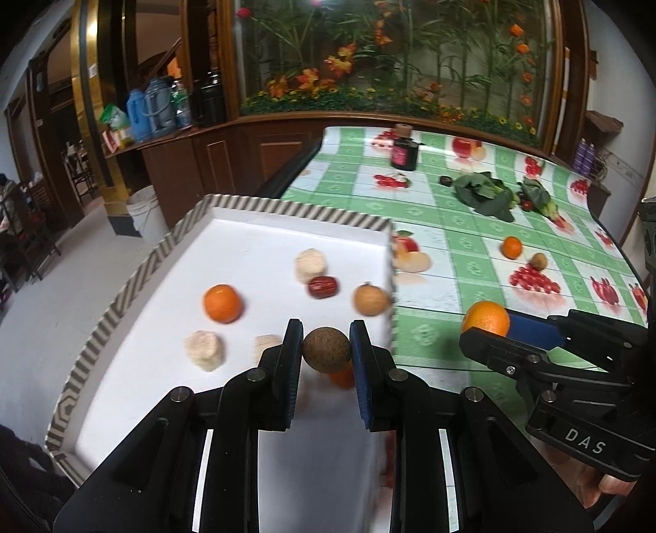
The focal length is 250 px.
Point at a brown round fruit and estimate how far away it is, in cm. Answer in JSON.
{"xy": [327, 349], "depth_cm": 10.7}
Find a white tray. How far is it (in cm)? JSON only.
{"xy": [263, 230], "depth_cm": 28.7}
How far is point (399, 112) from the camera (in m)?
1.057
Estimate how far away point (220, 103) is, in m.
1.029
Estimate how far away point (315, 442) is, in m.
0.134
